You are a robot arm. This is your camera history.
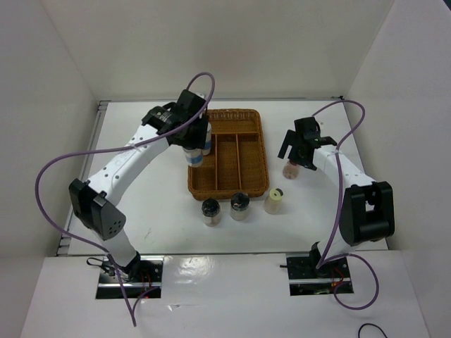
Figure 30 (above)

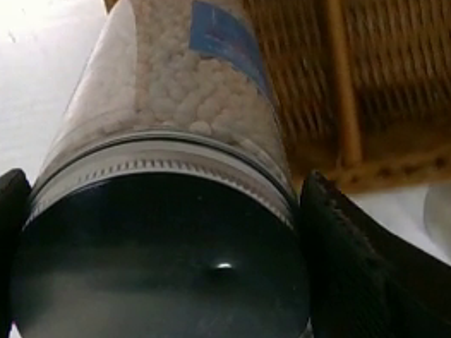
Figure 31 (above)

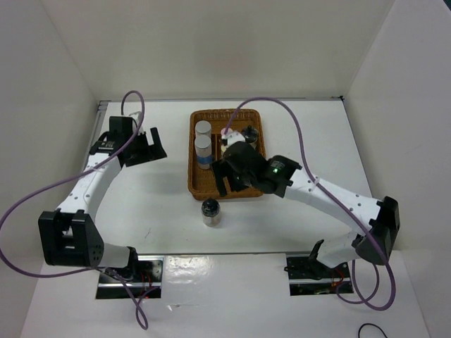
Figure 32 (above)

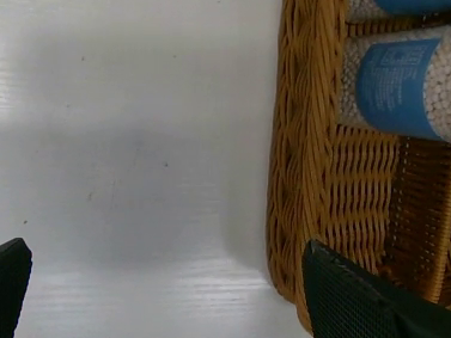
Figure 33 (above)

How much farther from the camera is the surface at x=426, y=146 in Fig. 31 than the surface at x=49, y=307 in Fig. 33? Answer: 0.071 m
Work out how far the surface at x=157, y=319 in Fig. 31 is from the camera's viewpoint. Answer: Around 0.128 m
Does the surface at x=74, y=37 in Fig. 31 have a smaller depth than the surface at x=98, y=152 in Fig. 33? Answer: No
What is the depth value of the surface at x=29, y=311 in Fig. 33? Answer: Around 0.273 m
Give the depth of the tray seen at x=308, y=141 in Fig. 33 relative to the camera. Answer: Around 0.259 m
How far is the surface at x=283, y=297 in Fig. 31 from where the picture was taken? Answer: Around 0.127 m
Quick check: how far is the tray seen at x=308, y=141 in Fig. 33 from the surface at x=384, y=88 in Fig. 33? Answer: Around 0.046 m
